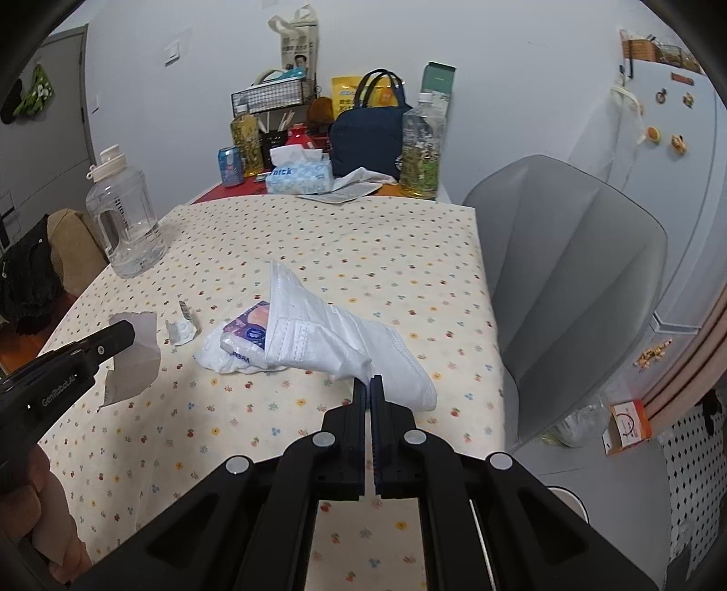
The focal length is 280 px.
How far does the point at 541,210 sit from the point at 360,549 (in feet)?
2.041

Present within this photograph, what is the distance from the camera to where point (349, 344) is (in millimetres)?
134

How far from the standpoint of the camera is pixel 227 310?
30.0 centimetres

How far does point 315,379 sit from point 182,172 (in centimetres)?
127.7

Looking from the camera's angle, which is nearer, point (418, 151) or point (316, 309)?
point (316, 309)

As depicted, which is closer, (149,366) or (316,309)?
(316,309)

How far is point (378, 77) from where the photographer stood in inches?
21.47

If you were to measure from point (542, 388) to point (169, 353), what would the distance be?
0.608 metres

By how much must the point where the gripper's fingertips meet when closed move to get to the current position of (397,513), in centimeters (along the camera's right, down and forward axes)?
(2.3, 10.2, 2.6)

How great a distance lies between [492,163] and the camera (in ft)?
2.697

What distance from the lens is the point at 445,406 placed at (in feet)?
0.716

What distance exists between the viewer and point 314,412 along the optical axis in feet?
0.707

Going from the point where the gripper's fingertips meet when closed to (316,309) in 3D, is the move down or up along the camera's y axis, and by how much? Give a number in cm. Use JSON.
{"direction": "up", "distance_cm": 3.8}

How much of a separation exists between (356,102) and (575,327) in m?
0.672

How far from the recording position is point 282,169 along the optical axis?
529 mm

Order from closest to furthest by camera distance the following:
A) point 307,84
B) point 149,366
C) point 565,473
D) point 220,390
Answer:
point 149,366, point 220,390, point 307,84, point 565,473

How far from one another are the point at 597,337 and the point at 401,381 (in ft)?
1.363

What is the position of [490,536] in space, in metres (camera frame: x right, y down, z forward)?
(0.033, 0.058, 0.049)

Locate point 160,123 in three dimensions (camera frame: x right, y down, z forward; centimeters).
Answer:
(-92.0, -85.3, 78.7)

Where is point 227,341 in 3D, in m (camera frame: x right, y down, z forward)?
(-0.120, 0.026, 0.226)

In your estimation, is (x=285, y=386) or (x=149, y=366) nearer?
(x=149, y=366)

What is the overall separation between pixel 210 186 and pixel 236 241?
869mm

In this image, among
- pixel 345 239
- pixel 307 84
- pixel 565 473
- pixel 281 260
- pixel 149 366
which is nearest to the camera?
pixel 149 366

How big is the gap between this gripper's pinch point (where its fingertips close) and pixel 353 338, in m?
0.026

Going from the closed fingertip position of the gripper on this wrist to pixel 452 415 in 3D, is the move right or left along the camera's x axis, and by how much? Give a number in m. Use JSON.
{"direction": "right", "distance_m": 0.073}

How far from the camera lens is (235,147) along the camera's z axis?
59.9 cm

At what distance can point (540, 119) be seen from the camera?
0.653 m
